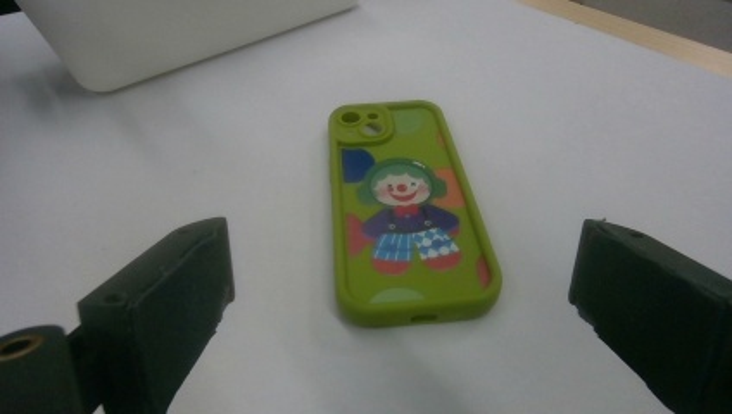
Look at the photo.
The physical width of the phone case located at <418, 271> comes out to 7 cm.
